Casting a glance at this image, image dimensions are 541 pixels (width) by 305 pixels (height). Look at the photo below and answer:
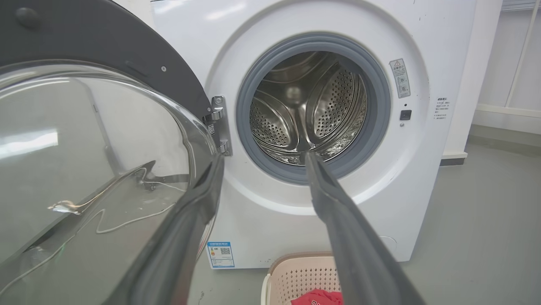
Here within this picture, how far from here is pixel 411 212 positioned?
0.54 meters

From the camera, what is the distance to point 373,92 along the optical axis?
0.45 meters

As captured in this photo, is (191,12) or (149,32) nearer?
(149,32)

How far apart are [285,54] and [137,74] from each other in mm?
269

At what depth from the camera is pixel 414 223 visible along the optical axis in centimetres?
55.6

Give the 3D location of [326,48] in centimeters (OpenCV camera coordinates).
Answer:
(11.4, -19.4, 40.8)

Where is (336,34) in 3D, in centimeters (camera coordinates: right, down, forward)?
(13.3, -21.9, 40.1)

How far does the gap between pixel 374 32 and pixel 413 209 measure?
0.45 m

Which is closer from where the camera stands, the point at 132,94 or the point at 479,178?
the point at 132,94

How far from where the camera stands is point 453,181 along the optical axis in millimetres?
1010

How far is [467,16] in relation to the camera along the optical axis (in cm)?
36.5

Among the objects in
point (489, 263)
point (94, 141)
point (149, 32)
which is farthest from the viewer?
point (489, 263)

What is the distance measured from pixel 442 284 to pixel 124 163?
0.84m

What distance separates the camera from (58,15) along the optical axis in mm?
196

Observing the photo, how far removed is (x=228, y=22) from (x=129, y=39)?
0.620ft

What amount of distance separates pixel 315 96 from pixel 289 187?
1.405 feet

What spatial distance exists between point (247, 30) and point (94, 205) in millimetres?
376

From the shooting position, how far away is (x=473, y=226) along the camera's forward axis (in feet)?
2.44

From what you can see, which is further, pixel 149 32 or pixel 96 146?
pixel 149 32

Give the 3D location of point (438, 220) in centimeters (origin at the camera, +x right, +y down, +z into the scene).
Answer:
(67.7, 29.1, 79.6)

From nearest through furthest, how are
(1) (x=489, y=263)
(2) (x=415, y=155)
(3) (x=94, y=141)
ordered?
(3) (x=94, y=141) < (2) (x=415, y=155) < (1) (x=489, y=263)

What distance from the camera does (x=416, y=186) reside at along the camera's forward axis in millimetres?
508

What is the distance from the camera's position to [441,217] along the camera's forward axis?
80.7 cm
